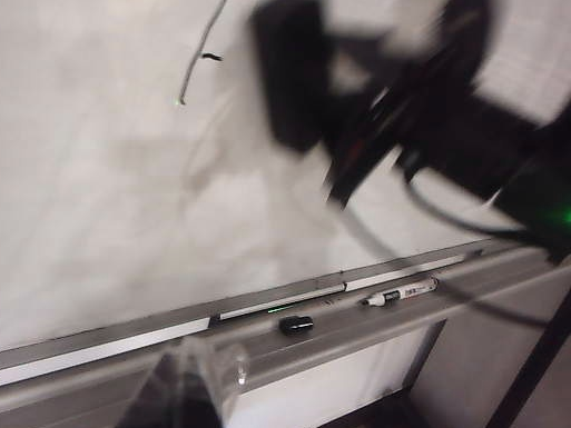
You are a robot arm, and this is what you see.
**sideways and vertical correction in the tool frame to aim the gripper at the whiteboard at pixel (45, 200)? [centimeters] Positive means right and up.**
[-11.3, -10.4]

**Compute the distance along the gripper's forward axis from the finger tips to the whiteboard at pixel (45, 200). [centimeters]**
22.1

